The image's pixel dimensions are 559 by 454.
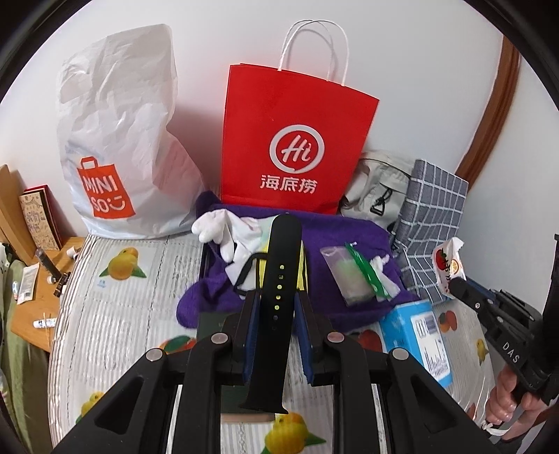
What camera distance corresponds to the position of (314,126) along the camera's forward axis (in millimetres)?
281

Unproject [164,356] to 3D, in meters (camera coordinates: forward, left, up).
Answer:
(0.063, 0.041, -0.042)

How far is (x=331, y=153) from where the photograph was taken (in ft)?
1.040

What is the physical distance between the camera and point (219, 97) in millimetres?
318

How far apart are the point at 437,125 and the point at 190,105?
60.0 centimetres

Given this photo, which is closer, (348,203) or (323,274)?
(323,274)

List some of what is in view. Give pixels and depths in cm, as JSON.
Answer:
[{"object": "white Miniso bag", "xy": [115, 140], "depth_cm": 17.0}, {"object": "blue tissue pack", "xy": [419, 335], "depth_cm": 24.3}, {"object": "red paper bag", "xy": [297, 140], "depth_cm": 29.6}, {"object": "fruit-print sheet", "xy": [115, 314], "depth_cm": 23.4}, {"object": "black watch strap", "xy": [278, 279], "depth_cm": 12.8}]

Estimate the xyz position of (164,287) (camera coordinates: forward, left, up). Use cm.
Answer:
(28.3, 16.6, -6.6)

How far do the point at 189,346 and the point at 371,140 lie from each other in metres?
0.539

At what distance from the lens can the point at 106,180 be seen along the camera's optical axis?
0.199m

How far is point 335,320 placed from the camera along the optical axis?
26.9cm

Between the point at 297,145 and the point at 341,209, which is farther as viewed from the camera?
the point at 341,209

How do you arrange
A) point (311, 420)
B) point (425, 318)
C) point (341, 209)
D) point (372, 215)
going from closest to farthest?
point (311, 420) < point (425, 318) < point (372, 215) < point (341, 209)

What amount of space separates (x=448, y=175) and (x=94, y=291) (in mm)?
726

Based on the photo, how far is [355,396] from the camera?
0.154ft

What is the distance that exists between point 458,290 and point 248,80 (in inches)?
13.44

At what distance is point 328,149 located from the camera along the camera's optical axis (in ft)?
1.021

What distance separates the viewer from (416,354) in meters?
0.223
